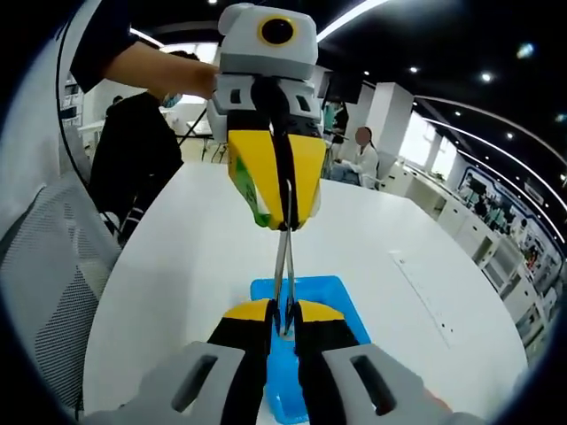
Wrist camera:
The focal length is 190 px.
Question: What depth does the camera see the point at x=229, y=96 at? Roughly is fine.
Answer: 105mm

Question: Estimate the real-world distance between the point at x=339, y=127 and the point at x=329, y=201. Roughly is fine.
Answer: 2211mm

Question: Which sits further from the lens, the point at x=339, y=127 or the point at x=172, y=207?
Answer: the point at x=339, y=127

Question: I want to know how far the point at x=156, y=342 is from the camera. Roughly is fine.
Answer: 140mm

Question: Who's closer to the camera, the point at x=378, y=299 or the point at x=329, y=201?
Answer: the point at x=378, y=299

Question: From where this photo was taken, how far away is the point at x=239, y=238? Roughly is fine.
Answer: 340mm

